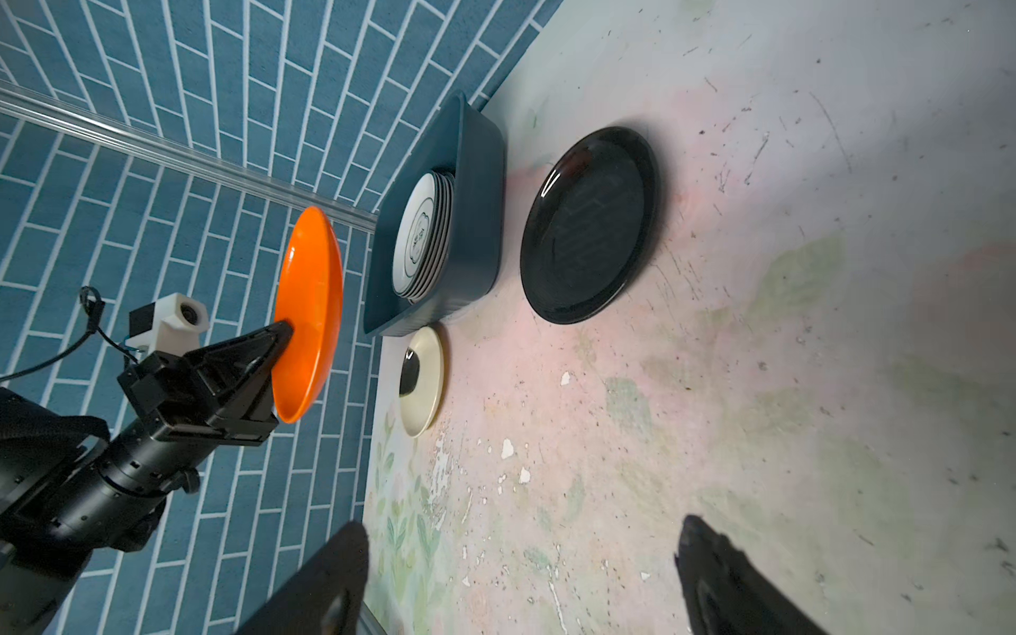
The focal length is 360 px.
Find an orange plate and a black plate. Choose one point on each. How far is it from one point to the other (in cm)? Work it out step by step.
Orange plate: at (308, 300), depth ≈ 28.7 cm
Black plate: at (590, 221), depth ≈ 30.2 cm
Offset in the image plane ≈ 23.9 cm
Depth offset = 30.2 - 28.7 = 1.5 cm
Total distance = sqrt(offset in the image plane^2 + depth offset^2) = sqrt(23.9^2 + 1.5^2) = 23.9 cm
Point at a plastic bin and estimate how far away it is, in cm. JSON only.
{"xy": [460, 144], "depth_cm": 38.6}
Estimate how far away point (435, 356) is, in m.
0.515
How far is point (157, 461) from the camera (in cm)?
26.1
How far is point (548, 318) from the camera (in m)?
0.306
